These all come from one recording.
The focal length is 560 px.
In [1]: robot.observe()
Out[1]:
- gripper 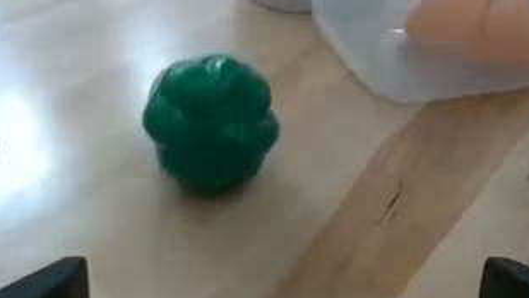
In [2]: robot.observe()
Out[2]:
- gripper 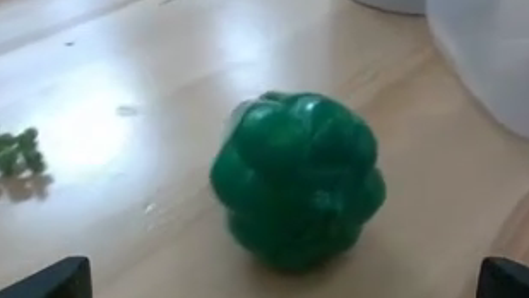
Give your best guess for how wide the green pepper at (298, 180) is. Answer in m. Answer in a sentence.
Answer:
I'd say 0.043 m.
